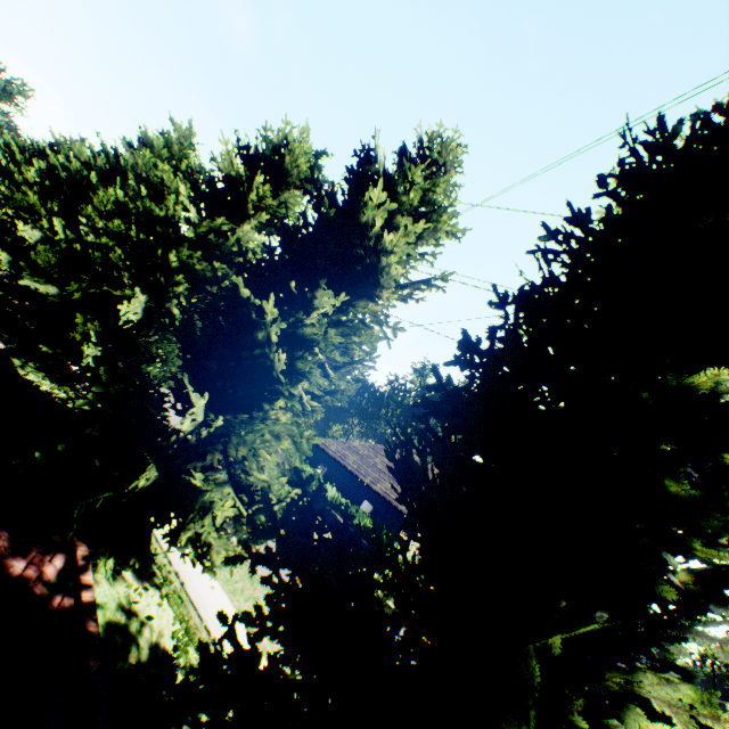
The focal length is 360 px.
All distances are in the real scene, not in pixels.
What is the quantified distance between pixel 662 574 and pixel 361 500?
80.4 ft

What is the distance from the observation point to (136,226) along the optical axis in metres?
13.9

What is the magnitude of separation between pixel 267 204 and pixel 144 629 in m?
10.3

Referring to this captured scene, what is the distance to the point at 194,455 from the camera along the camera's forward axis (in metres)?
6.15

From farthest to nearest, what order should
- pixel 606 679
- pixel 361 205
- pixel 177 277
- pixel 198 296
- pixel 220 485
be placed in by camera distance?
pixel 198 296
pixel 177 277
pixel 361 205
pixel 220 485
pixel 606 679

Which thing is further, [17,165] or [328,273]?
[17,165]

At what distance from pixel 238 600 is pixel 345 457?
20.9 m

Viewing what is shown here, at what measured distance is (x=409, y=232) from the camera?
708cm

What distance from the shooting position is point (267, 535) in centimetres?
343

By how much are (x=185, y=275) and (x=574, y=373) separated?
10.3 meters

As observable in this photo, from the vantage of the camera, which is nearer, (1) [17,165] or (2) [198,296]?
(2) [198,296]

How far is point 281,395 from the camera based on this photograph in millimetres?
6402

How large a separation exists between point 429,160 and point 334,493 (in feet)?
71.0

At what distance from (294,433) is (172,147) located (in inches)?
726

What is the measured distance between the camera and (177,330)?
661 centimetres

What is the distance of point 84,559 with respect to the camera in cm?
493

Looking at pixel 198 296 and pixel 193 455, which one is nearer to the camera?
pixel 193 455

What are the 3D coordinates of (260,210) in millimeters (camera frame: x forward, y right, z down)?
(11047, -3159, -4678)

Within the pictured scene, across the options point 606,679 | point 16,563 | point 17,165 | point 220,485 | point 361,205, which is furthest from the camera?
point 17,165

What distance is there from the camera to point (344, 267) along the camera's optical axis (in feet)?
23.7

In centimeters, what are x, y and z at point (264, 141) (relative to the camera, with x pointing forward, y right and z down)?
(1111, -304, -679)

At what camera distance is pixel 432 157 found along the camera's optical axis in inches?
340

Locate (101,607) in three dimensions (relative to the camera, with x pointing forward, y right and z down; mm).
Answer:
(4734, -3410, 3159)
